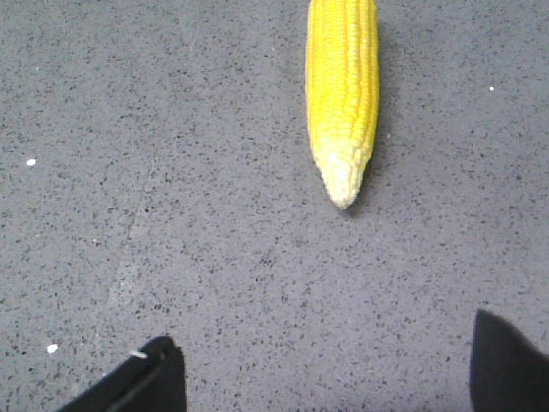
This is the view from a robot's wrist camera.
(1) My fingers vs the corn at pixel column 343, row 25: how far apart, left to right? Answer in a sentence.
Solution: Seen from the wrist camera, the corn at pixel column 343, row 25 is offset from the fingertips by 0.9 centimetres to the right.
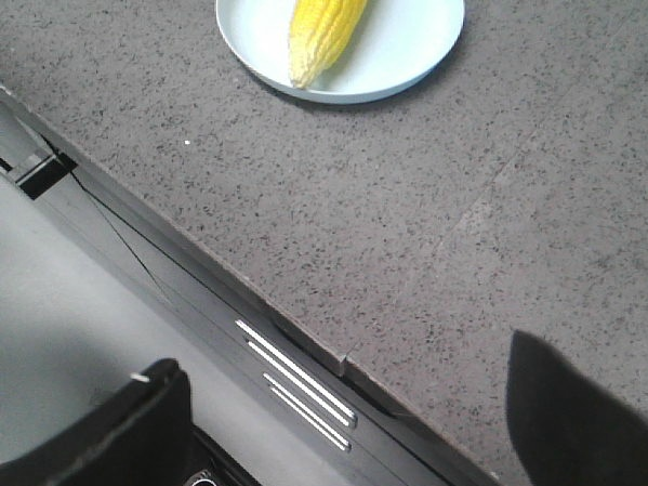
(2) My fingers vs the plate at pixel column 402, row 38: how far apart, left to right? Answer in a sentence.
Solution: Seen from the wrist camera, the plate at pixel column 402, row 38 is offset from the fingertips by 4.0 centimetres to the right.
